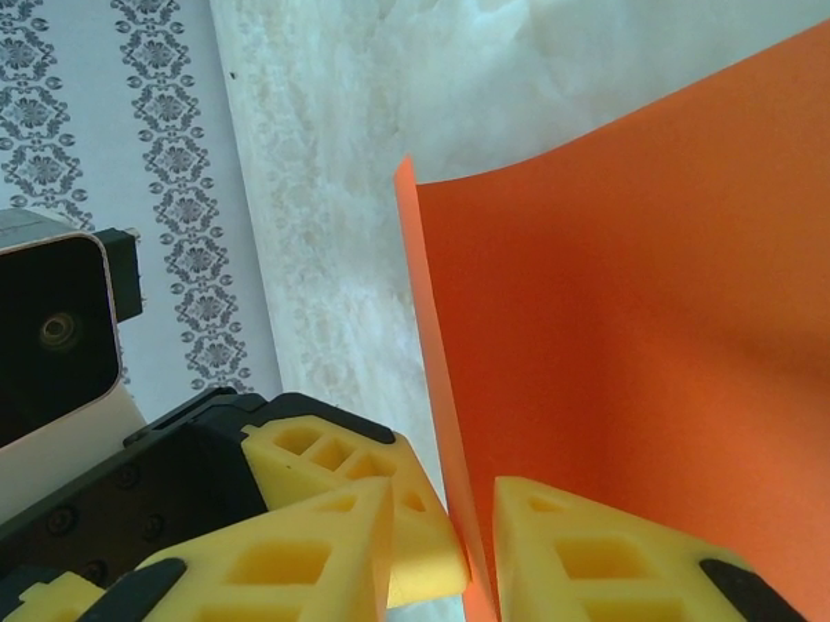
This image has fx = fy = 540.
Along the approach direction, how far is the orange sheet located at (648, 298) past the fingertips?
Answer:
3.3 cm
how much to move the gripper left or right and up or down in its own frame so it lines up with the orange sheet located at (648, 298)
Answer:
right by 4.3 cm and up by 2.3 cm
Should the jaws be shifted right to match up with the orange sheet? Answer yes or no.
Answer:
yes
